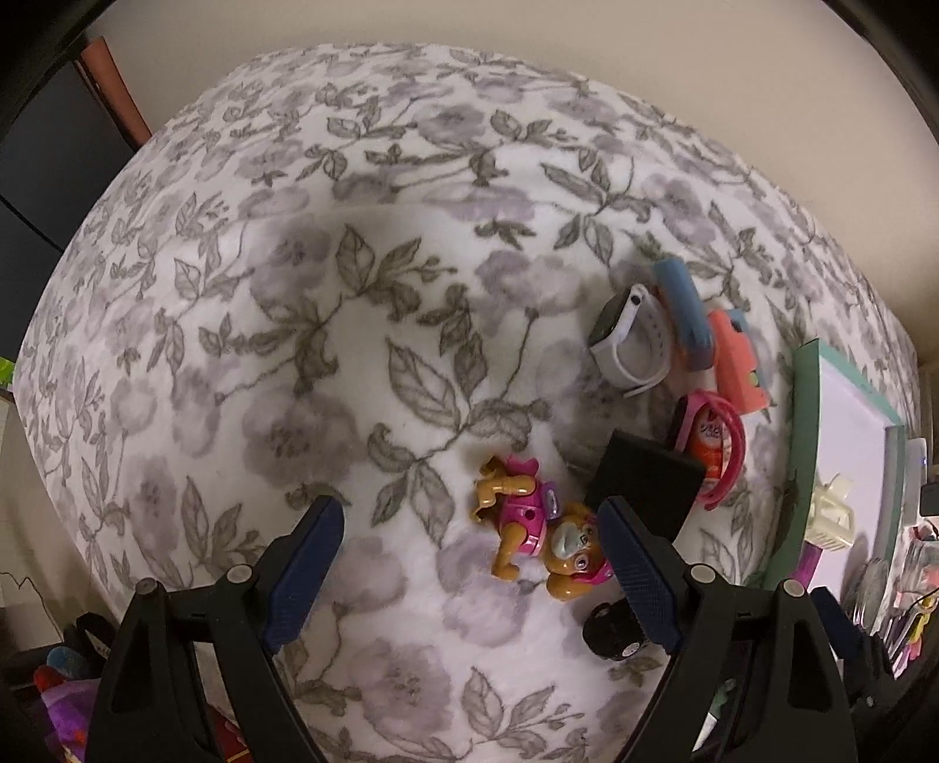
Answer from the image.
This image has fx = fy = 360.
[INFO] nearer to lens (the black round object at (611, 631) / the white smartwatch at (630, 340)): The black round object.
